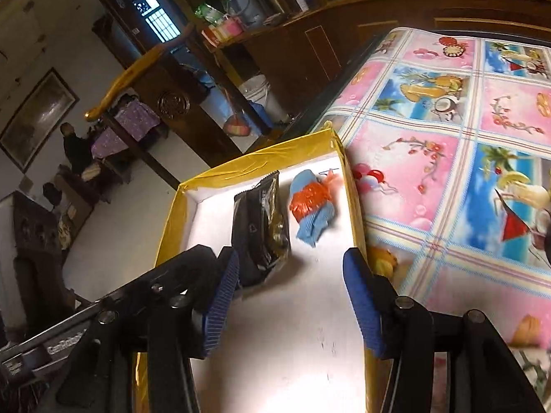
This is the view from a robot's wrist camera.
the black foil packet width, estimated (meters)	0.06
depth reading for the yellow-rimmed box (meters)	0.31
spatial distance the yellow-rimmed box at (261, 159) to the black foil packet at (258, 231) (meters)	0.11
